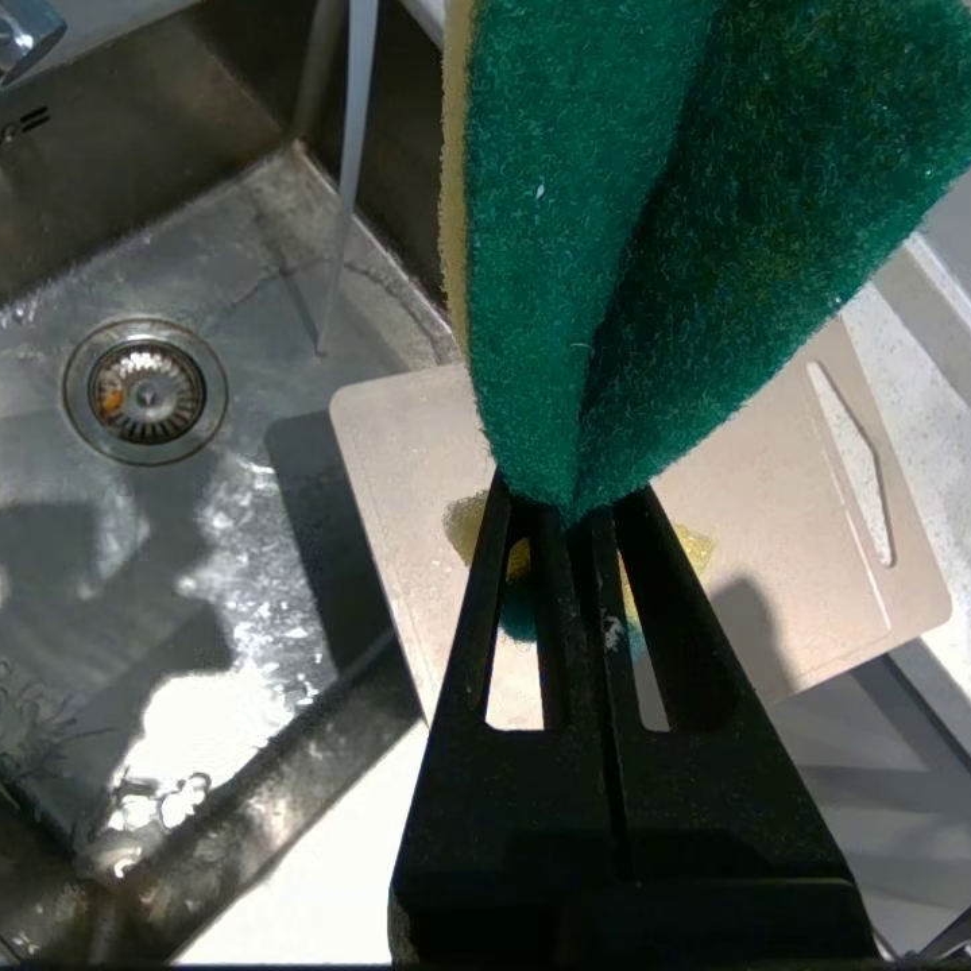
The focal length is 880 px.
Grasp planning: width of the drain at (144, 379)? Answer in a sentence.
The estimated width of the drain at (144, 379) is 11.2cm.
Where along the depth axis is the cutting board, counting from the camera? Answer in a sentence.
The photo places the cutting board at a depth of 56.9cm.
How far does the camera sit from the drain at (144, 379)? Answer in a sentence.
From where the picture was taken, the drain at (144, 379) is about 65.2cm away.
